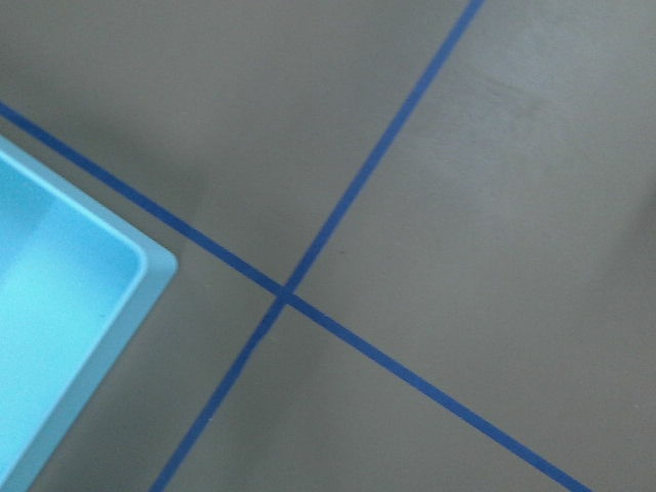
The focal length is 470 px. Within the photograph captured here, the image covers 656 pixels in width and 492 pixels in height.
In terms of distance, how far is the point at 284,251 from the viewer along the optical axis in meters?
0.403

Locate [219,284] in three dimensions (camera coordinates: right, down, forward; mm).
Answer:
(-92, 34, 401)

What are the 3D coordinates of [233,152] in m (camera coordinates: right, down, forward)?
(-0.081, -0.079, 0.404)

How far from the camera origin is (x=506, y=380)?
401mm

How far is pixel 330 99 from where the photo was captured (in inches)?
15.98

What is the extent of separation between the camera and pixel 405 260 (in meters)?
0.403

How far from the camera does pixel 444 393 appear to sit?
0.401 metres

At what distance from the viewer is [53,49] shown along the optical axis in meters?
0.406

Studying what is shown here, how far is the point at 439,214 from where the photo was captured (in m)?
0.404

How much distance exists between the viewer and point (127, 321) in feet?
1.217

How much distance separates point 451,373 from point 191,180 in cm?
27.5

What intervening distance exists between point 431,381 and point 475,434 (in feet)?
0.189

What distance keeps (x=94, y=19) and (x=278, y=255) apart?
25.8 centimetres

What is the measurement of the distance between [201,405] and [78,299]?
0.449ft

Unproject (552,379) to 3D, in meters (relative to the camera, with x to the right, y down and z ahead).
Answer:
(0.191, 0.115, 0.401)

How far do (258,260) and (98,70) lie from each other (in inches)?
8.43

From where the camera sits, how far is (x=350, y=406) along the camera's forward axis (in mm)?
401

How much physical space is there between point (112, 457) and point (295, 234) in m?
0.245
